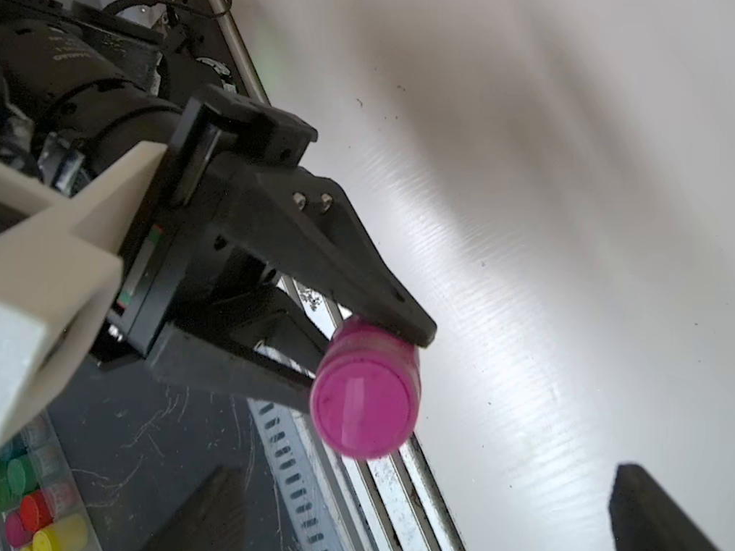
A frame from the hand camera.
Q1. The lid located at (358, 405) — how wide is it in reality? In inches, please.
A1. about 1.3 in

